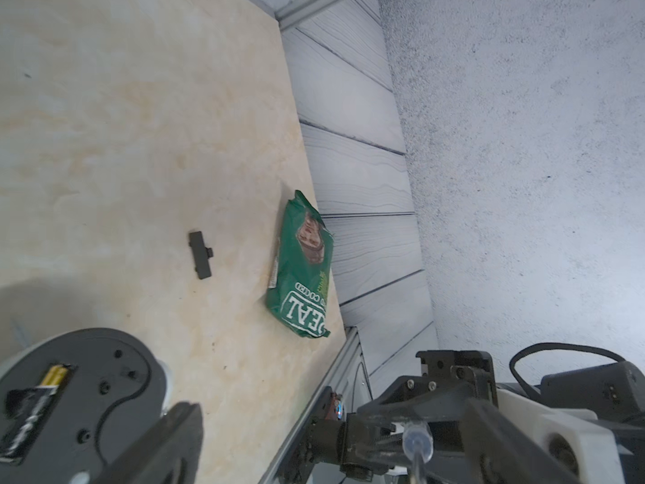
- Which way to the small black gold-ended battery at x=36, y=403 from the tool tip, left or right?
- Looks like left.
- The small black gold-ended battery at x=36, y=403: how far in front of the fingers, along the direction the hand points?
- Looks like 6.1 cm.
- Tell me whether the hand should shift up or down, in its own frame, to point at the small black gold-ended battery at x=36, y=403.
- Move down.
